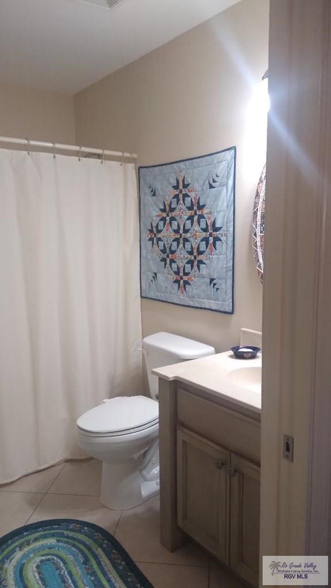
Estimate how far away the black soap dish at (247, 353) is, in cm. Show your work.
Edges: (231, 351), (260, 351)
Actual span ≈ 12.4 cm
Span in pixels = 260 - 231 = 29 px
Focal length ≈ 420 px
Distance = focal length × actual span / span in pixels = 420 × 12.4 / 29 = 179.6 cm
